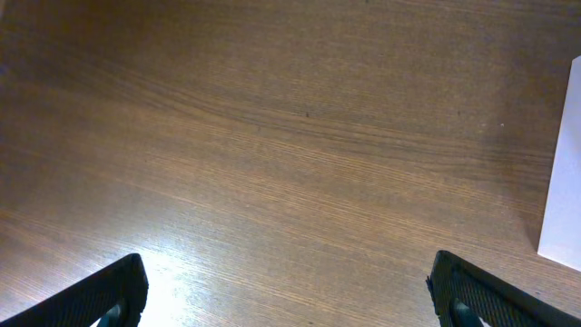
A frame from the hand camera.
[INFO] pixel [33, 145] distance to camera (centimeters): 41.4
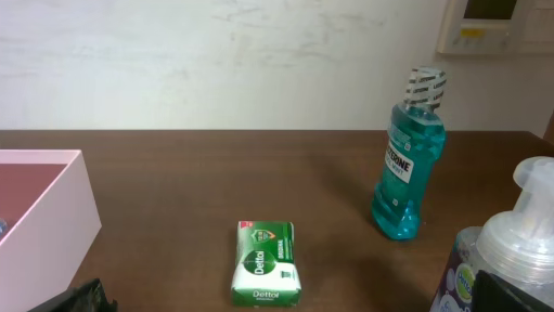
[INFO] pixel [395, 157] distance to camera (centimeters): 36.4
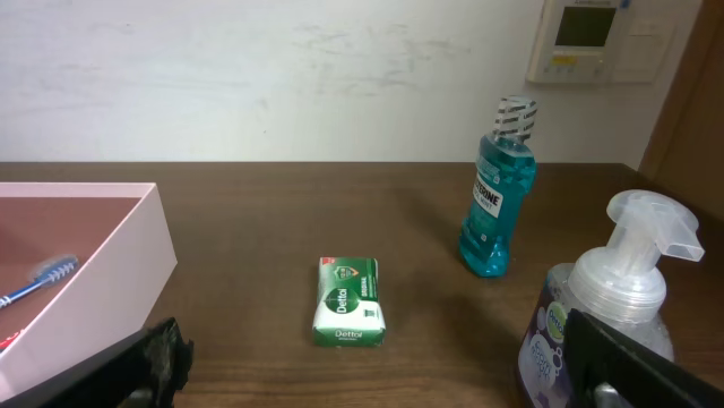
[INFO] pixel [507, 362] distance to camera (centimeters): 29.1
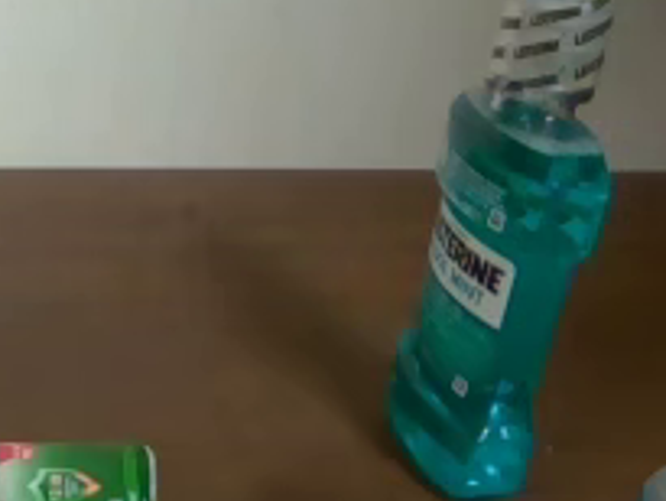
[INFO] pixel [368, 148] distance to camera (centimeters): 66.8
